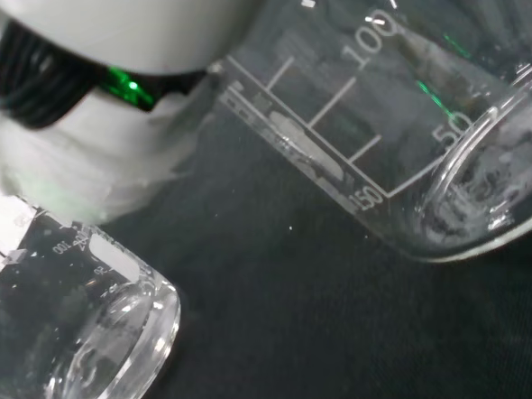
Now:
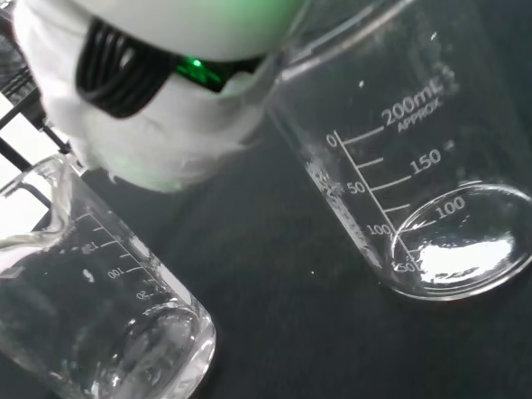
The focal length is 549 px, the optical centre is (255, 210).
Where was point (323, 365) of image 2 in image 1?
[290, 346]
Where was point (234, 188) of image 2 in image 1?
[228, 133]
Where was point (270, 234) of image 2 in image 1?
[255, 183]
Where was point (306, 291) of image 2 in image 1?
[283, 250]
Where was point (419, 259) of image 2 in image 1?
moved
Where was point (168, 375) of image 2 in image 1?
[120, 362]
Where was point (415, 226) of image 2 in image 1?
moved
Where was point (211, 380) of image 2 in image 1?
[174, 365]
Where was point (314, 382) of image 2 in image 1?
[278, 369]
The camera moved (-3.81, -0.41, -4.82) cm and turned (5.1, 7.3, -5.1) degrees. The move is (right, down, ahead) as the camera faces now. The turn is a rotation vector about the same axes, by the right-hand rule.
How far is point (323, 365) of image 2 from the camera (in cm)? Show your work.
In image 1: (290, 346)
Lens distortion: small
Corrected for the turn = (290, 346) rotated by (-5.1, -7.3, 5.1) degrees = (205, 399)
Disparity in x = 205 - 323 = -118 px
Pixels from centre = 205 - 255 = -50 px
Depth = (focal length * move right - pixels from centre * move ahead) / disparity = (549 * (-3.81) - (-50) * (-4.82)) / (-118) = (-2091.69 - 241) / (-118) = -2332.69 / (-118) = 19.8 cm
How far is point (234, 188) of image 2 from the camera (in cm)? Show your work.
In image 1: (228, 133)
Lens distortion: small
Corrected for the turn = (228, 133) rotated by (-5.1, -7.3, 5.1) degrees = (163, 176)
Disparity in x = 163 - 234 = -71 px
Pixels from centre = 163 - 255 = -92 px
Depth = (focal length * move right - pixels from centre * move ahead) / disparity = (549 * (-3.81) - (-92) * (-4.82)) / (-71) = (-2091.69 - 443.44) / (-71) = -2535.13 / (-71) = 35.7 cm
